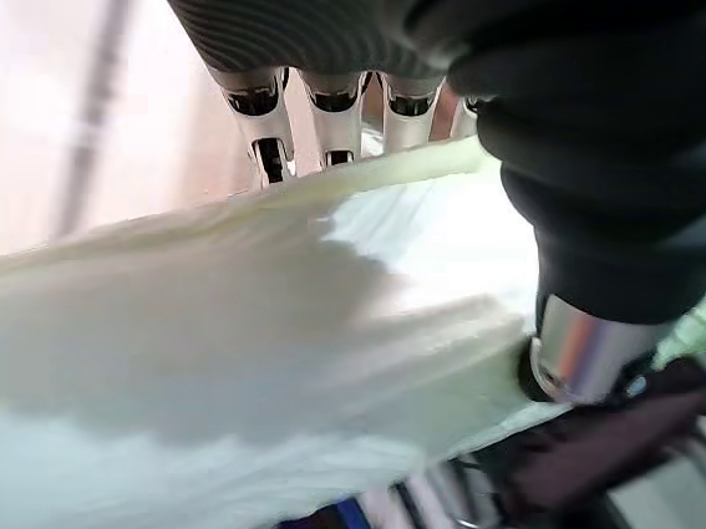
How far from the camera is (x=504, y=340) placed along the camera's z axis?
10.5cm

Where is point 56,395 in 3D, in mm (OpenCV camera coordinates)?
(-70, 31, 96)

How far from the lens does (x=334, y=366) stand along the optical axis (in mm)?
101

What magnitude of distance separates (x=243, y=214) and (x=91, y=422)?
0.062 m

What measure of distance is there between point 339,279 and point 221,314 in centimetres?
3.2

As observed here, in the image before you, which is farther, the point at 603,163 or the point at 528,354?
the point at 528,354

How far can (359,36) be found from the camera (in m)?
0.071

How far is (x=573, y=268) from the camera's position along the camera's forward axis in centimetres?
6.6

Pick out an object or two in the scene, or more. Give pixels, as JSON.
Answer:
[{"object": "cabbage", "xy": [217, 366]}]

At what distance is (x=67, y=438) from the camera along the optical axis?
0.095m

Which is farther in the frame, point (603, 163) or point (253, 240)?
point (253, 240)

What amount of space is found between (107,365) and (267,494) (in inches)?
2.10

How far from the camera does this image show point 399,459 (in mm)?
108

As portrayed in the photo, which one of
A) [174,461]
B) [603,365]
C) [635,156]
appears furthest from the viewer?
[174,461]

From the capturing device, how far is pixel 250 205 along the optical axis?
4.28 inches

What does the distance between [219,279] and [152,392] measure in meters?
0.032

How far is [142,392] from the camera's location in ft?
0.322

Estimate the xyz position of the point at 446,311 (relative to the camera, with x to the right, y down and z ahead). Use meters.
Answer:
(0.026, 0.013, 0.105)
